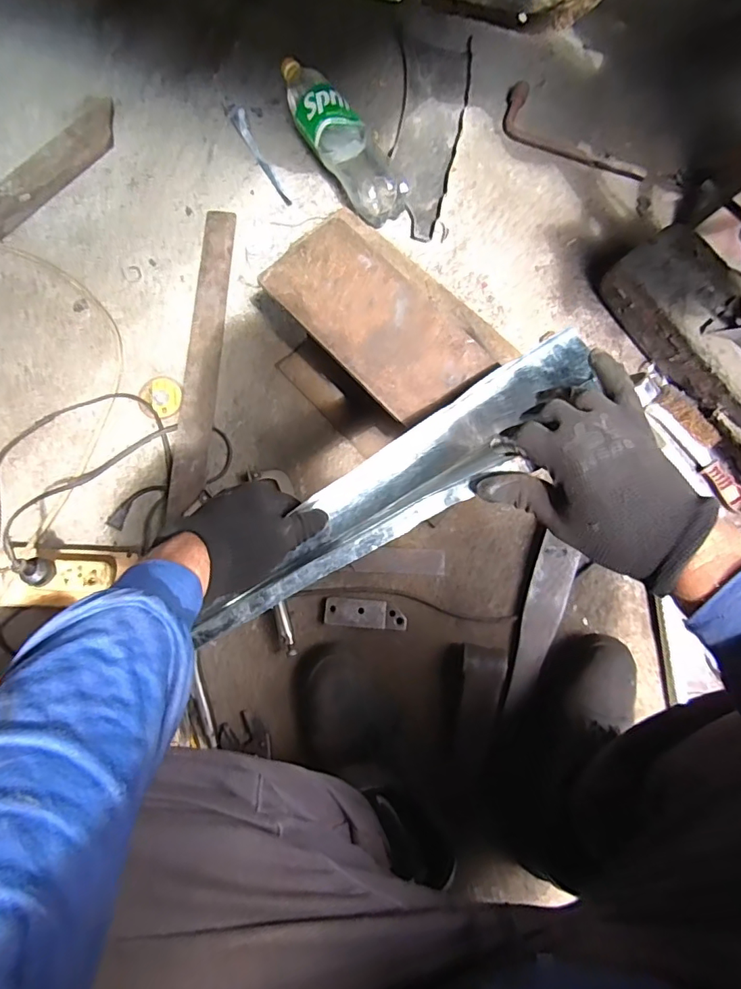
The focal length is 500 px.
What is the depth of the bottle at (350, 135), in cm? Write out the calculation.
Opposite edges: (284, 61), (395, 219)
Physical size ≈ 31.8 cm
Size in pixels = sqrt((395 - 284)^2 + (219 - 61)^2) = 193 px
Depth = focal length * physical size / size in pixels = 500 * 31.8 / 193 = 82.4 cm
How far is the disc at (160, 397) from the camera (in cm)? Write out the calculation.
Opposite edges: (147, 381), (177, 413)
Physical size ≈ 6.8 cm
Size in pixels = sqrt((177 - 147)^2 + (413 - 381)^2) = 44 px
Depth = focal length * physical size / size in pixels = 500 * 6.8 / 44 = 77.3 cm
